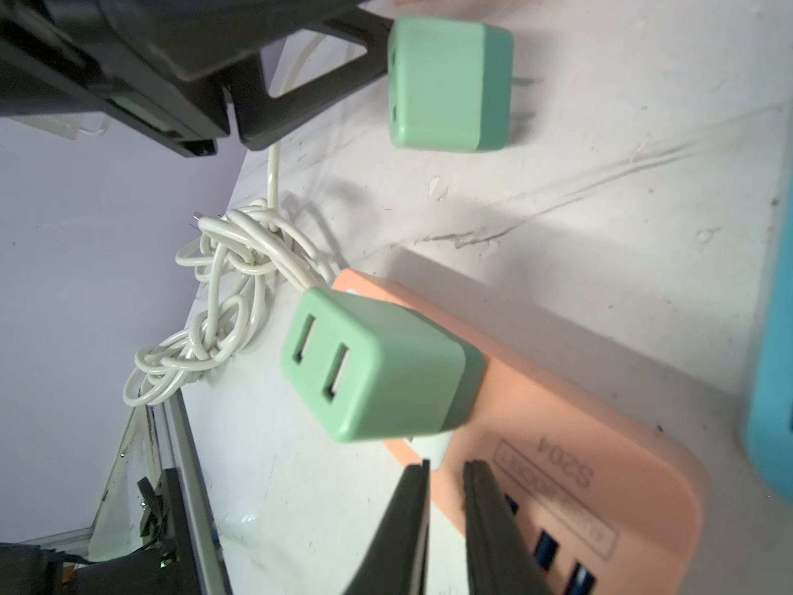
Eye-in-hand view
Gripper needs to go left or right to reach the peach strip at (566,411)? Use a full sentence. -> Relative to the end effector, the peach strip at (566,411) falls on the right.
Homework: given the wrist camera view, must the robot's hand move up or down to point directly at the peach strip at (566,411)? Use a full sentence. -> In my own camera frame, to point at the peach strip at (566,411) I have to go up.
